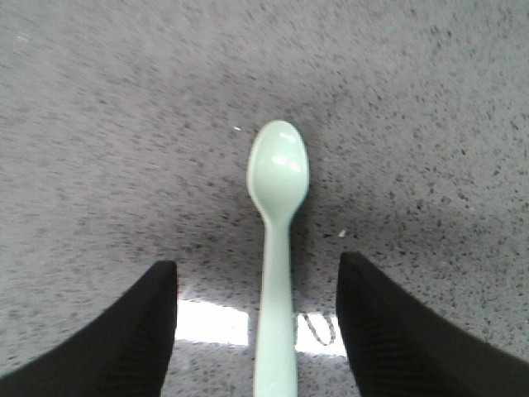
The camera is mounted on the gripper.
right shift needed to reach the glossy pale mint-green plastic spoon? (Y/N)
Y.
Tell me whether the jaws would still fall short of the glossy pale mint-green plastic spoon once pushed 0.3 m along their axis. (Y/N)
N.
